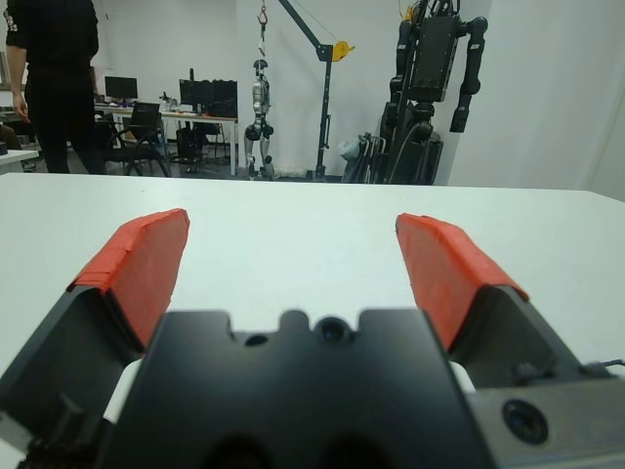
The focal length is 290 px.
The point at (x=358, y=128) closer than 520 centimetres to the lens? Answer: Yes.
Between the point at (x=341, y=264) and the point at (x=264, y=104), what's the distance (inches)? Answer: 151.5 inches.
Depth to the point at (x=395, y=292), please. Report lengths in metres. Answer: 0.309 metres.
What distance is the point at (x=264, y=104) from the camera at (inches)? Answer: 146.7 inches.
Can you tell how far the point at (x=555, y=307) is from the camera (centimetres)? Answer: 30.3 centimetres.
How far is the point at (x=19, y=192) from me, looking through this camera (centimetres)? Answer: 53.8 centimetres.
